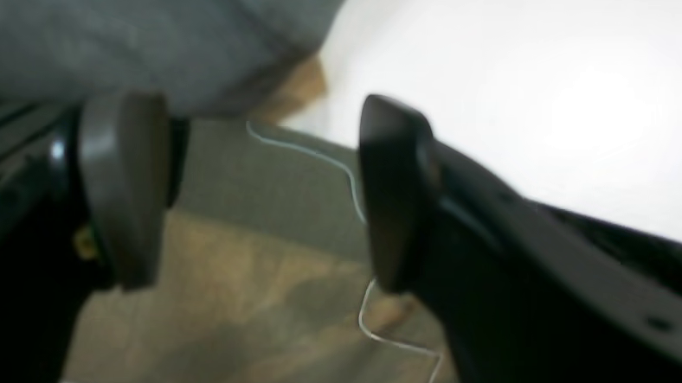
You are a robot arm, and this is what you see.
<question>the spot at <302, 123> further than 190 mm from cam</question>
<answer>nope</answer>
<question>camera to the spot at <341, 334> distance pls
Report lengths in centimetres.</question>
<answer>about 109.4 cm</answer>
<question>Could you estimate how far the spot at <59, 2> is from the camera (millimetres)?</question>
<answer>about 107 mm</answer>
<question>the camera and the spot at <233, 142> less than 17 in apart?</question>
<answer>nope</answer>
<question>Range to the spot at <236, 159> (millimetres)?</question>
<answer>about 896 mm</answer>
